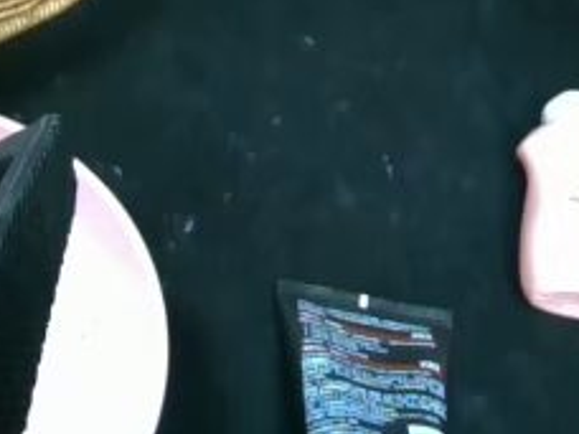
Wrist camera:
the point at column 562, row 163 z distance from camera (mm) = 376
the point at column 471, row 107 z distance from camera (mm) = 404
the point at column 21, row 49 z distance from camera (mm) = 336
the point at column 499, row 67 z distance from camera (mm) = 422
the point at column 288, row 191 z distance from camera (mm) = 349
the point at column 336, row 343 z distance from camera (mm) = 315
